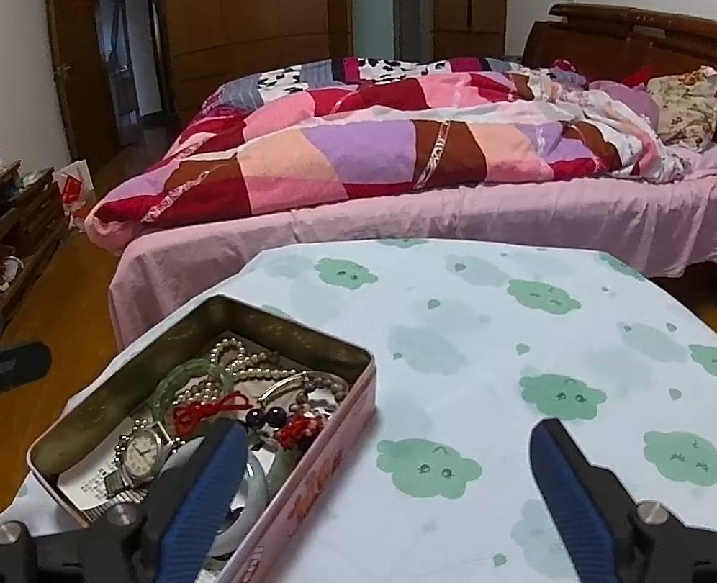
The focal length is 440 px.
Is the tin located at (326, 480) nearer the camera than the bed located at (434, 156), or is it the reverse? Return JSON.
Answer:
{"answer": "tin"}
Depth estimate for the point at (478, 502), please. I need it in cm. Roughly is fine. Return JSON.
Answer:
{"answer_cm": 23}
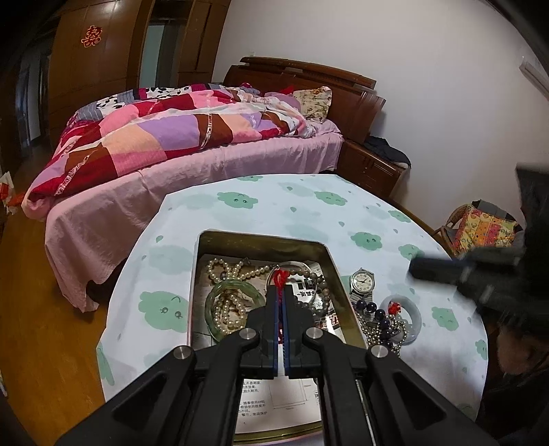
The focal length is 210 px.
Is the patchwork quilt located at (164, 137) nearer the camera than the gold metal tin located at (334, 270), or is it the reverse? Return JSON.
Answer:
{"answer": "gold metal tin"}
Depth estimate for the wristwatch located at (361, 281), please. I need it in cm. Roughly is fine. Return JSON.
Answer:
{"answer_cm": 26}
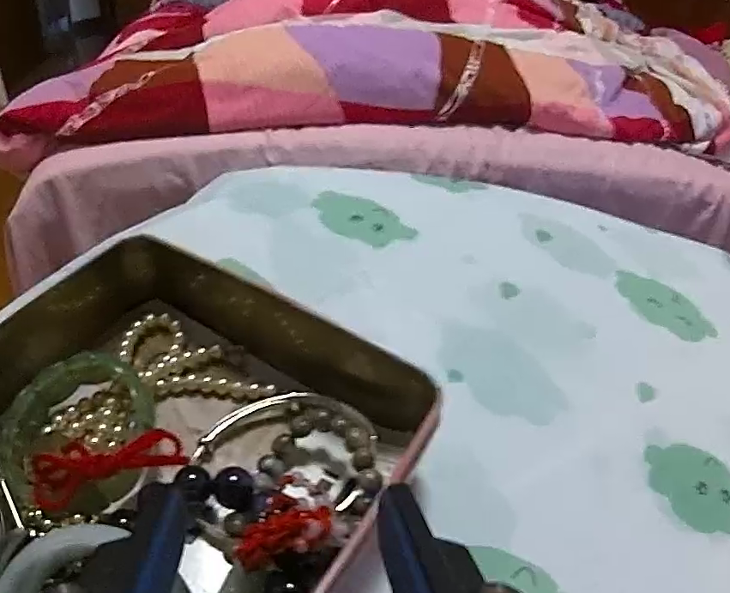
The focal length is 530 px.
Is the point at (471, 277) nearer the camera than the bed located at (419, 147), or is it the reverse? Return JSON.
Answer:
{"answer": "point at (471, 277)"}
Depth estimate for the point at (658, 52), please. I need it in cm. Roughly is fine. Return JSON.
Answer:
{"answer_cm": 116}
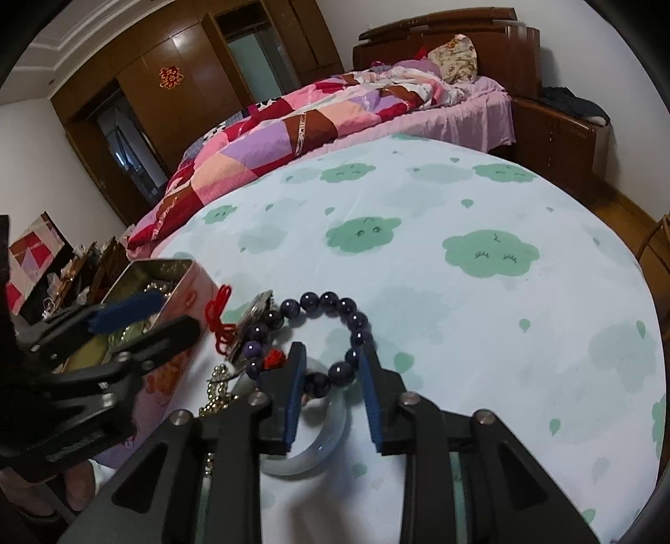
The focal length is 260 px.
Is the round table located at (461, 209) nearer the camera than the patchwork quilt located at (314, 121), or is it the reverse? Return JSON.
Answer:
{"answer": "round table"}
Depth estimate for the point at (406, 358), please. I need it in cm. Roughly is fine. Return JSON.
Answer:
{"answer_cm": 13}
